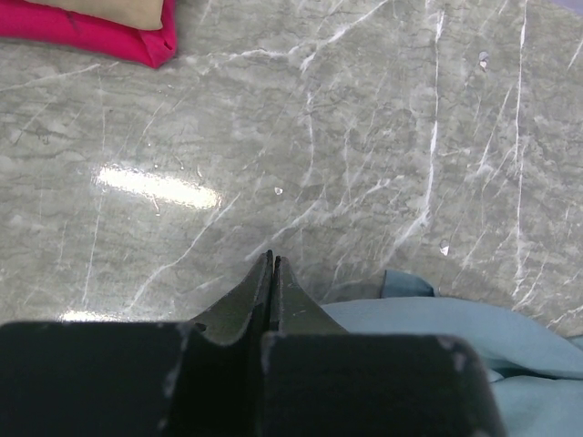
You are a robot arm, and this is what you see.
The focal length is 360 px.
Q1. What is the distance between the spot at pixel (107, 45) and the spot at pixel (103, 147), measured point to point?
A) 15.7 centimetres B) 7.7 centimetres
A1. B

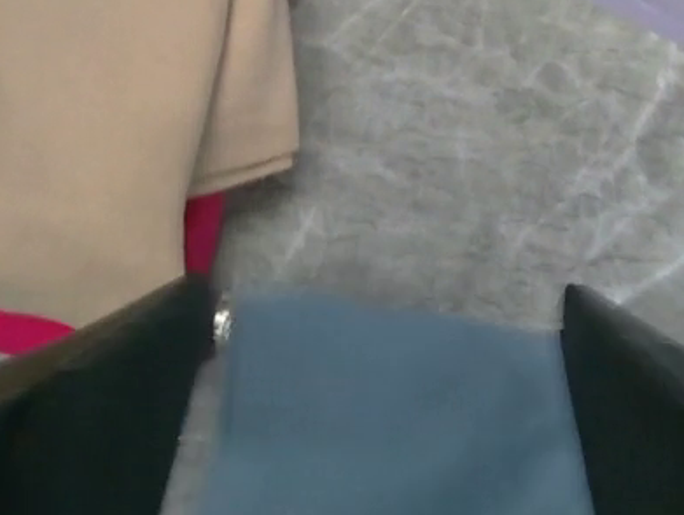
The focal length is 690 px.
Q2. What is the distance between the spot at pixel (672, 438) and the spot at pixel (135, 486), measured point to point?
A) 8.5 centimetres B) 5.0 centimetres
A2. A

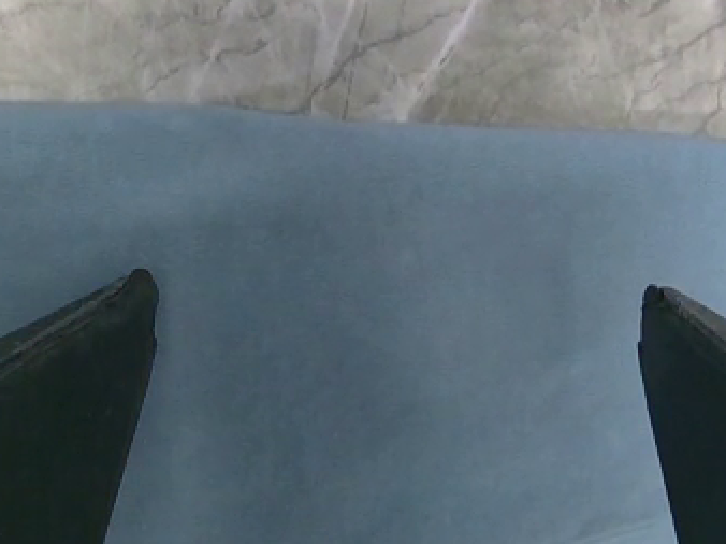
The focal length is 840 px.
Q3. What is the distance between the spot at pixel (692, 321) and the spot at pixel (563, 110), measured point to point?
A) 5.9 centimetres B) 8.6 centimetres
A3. B

